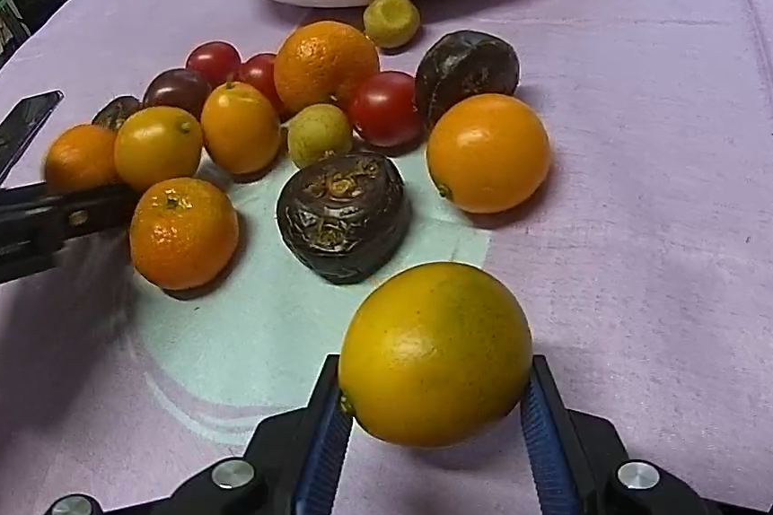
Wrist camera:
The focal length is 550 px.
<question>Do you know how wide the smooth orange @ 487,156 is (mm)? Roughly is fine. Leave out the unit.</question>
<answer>38</answer>
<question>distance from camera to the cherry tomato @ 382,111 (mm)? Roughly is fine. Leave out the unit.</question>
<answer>202</answer>
